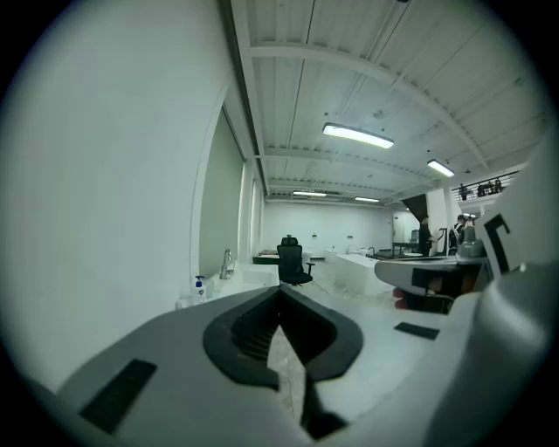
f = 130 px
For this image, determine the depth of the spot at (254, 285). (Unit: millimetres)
~1164mm
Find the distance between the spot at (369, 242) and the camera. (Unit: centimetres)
~430.7cm
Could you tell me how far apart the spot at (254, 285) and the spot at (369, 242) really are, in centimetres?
~478.3cm
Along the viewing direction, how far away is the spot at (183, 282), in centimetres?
~55.3cm
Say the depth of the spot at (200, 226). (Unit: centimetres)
~103.2cm
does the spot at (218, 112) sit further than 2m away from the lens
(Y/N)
N
